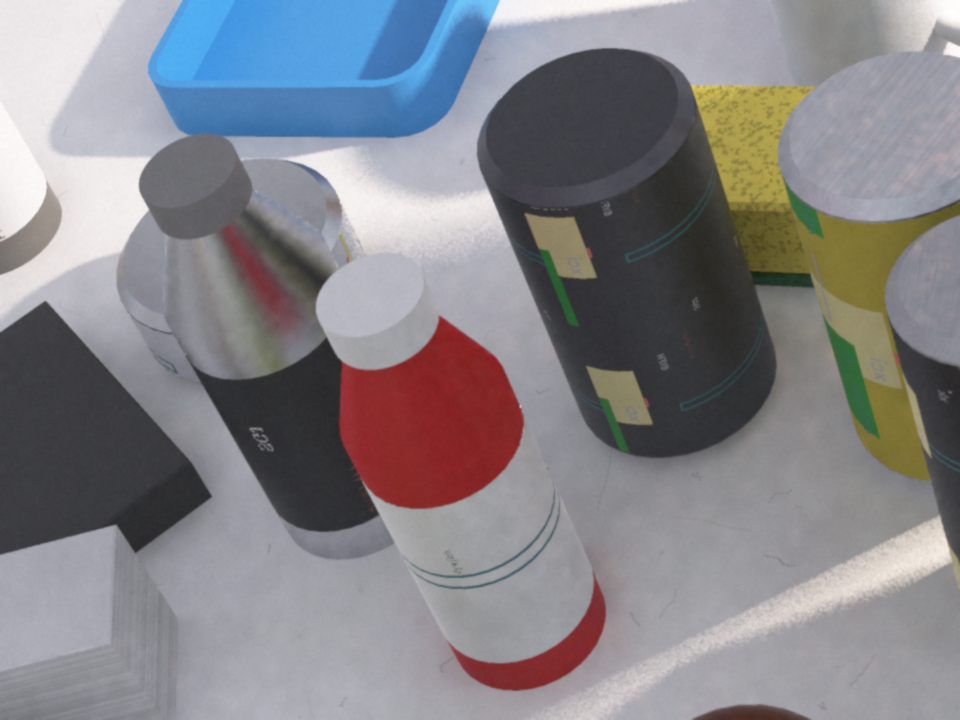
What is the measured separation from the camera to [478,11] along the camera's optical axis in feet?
3.060

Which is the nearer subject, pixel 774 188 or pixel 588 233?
pixel 588 233

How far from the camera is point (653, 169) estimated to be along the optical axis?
2.237ft

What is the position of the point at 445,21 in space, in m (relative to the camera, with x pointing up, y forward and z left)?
(0.127, 0.908, 0.013)

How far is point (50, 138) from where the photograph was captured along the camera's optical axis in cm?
97.8

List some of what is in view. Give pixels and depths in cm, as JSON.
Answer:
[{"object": "bottle", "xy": [260, 338], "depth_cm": 70.5}, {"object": "box", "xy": [80, 445], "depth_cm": 82.3}]

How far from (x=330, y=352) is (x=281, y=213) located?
0.045 m

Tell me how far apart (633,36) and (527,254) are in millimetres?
223

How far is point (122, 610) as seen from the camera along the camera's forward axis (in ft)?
2.408

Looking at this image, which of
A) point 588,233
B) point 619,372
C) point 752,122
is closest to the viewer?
point 588,233

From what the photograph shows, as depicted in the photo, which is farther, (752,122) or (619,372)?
(752,122)

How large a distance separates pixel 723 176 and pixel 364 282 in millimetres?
190

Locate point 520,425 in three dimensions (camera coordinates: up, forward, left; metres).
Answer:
(-0.018, 0.668, -0.011)

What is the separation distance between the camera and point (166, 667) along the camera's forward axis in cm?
76.0

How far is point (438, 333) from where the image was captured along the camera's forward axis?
64.3 cm

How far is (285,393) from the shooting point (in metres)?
0.722

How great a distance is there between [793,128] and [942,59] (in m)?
0.046

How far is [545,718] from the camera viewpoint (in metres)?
0.715
